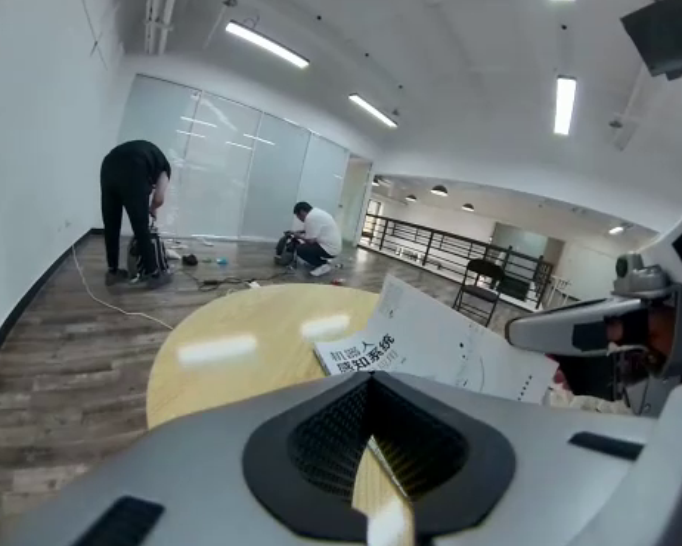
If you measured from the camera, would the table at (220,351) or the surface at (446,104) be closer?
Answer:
The table at (220,351)
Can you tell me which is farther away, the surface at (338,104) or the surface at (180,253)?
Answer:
The surface at (338,104)
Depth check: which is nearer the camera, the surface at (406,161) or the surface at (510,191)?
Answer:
The surface at (510,191)
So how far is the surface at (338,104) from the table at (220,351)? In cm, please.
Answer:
531 cm
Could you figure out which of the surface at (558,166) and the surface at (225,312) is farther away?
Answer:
The surface at (558,166)
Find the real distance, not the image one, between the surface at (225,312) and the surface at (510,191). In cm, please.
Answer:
485 cm
